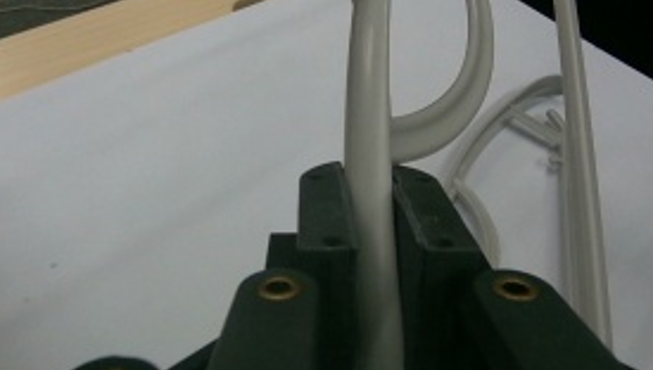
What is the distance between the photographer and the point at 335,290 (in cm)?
7.9

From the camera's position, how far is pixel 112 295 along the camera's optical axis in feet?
0.972

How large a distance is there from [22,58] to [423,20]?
1.226ft

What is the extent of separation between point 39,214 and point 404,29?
0.363m

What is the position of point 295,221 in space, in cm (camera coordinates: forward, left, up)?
(34.9, 2.1, -2.5)

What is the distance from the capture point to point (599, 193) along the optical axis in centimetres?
40.9

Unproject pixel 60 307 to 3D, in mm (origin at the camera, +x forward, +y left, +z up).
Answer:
(287, 149, -68)

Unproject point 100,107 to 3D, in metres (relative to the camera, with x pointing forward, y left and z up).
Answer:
(0.382, 0.169, 0.058)

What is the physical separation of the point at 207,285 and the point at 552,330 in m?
0.270

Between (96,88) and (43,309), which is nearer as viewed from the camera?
(43,309)

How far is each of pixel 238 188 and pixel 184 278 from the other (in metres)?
0.076

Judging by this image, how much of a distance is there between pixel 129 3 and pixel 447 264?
511 mm

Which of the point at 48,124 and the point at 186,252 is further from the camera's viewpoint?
the point at 48,124

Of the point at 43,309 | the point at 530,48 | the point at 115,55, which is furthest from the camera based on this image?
the point at 530,48

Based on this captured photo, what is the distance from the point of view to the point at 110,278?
0.992 ft

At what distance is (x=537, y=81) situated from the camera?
17.79 inches

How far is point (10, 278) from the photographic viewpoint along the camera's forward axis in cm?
29.1

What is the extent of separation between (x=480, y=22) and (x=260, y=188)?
0.221 m

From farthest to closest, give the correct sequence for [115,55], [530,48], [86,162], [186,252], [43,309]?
1. [530,48]
2. [115,55]
3. [86,162]
4. [186,252]
5. [43,309]

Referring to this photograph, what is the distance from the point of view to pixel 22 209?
320 millimetres

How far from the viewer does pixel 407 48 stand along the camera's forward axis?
1.605 ft

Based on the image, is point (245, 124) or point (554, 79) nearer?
point (245, 124)

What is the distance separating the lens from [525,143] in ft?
1.422
